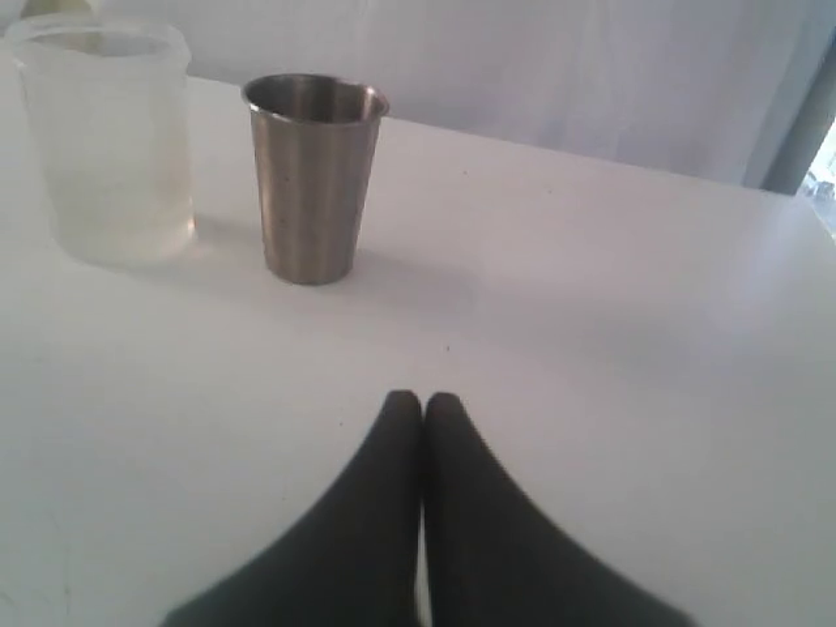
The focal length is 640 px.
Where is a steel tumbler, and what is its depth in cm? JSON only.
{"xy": [314, 178], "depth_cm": 38.7}
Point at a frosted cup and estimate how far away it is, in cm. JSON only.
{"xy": [111, 136], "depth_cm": 39.1}
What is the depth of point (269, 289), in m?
0.445
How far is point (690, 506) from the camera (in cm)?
32.7
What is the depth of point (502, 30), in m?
0.705
